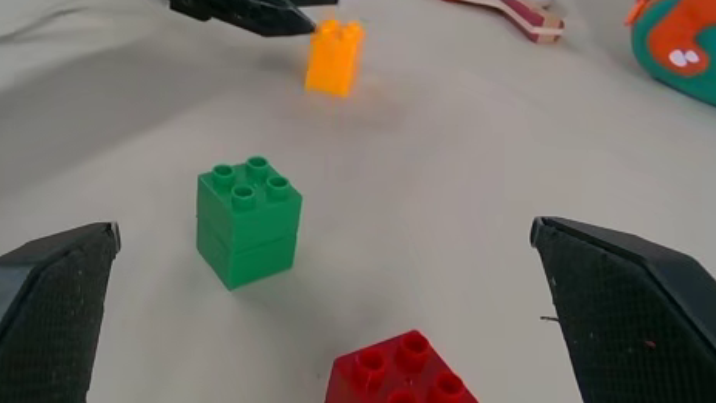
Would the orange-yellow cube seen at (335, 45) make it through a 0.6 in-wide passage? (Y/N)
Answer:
N
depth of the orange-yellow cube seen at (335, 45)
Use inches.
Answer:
15.4 in
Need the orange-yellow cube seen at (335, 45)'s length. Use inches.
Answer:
1.8 in
